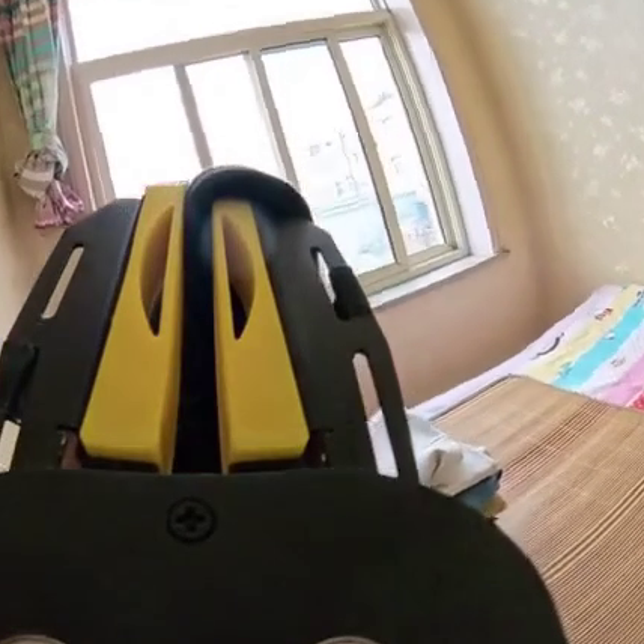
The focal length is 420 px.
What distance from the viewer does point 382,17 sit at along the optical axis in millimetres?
1969

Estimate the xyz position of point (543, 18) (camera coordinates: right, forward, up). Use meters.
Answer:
(1.131, 1.515, 1.230)

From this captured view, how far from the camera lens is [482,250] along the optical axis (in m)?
2.174

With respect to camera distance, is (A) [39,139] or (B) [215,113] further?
(B) [215,113]

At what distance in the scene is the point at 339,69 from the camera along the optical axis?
1.958 metres

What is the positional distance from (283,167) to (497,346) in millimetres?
1398

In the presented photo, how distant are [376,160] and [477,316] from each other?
36.29 inches

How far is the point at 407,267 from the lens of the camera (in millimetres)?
2131

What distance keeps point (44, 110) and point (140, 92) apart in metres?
0.536

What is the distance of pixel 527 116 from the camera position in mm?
1881

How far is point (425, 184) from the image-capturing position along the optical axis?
2.197 m

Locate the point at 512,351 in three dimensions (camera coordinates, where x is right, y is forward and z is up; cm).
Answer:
(99.9, 220.9, -19.4)

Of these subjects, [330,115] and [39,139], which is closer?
[39,139]

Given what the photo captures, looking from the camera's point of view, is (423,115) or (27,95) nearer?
(27,95)

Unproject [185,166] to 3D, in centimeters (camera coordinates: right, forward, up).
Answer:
(-59.8, 172.5, 68.8)

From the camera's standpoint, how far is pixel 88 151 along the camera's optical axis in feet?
4.924

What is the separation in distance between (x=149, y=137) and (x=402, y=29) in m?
1.520

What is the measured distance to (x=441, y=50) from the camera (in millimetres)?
1891

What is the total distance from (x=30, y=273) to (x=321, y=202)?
134.6 centimetres

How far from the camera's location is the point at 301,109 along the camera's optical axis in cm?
191.1

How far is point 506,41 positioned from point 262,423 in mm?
2351
